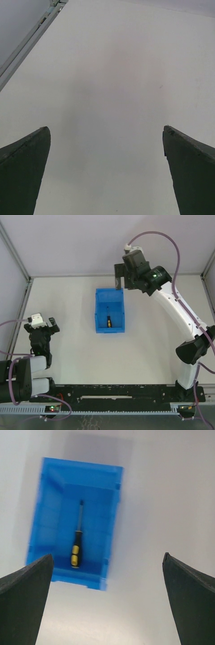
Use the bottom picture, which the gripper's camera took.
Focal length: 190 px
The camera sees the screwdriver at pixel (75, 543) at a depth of four hundred forty millimetres.
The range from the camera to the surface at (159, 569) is four hundred forty-three millimetres.
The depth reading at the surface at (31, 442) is four hundred seventy-six millimetres.
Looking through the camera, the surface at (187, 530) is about four hundred forty-one millimetres away.
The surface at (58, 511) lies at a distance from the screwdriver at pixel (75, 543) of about eighty-six millimetres.
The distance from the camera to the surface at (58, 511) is four hundred forty-eight millimetres.
